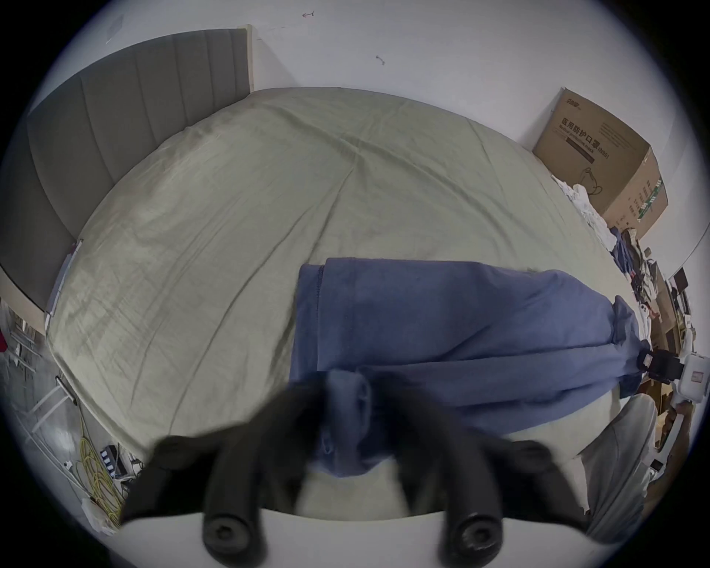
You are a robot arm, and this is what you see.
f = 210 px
- the spot at pixel (232, 367) vs the spot at pixel (365, 214), which is further away
- The spot at pixel (365, 214).
- Out of the spot at pixel (507, 415) and the spot at pixel (308, 185), which one is the farther away?
- The spot at pixel (308, 185).
- What is the depth value of the spot at pixel (431, 430), in cm?
- About 6 centimetres.
- Work out how far the spot at pixel (507, 415) is from the spot at pixel (388, 247). Answer in cm.
- About 20 centimetres.
- Say how far the spot at pixel (431, 430) is from the spot at pixel (406, 236). Answer in cm.
- About 17 centimetres.
- Guess how far the spot at pixel (406, 236) is from the lens. Answer in cm.
- About 20 centimetres.
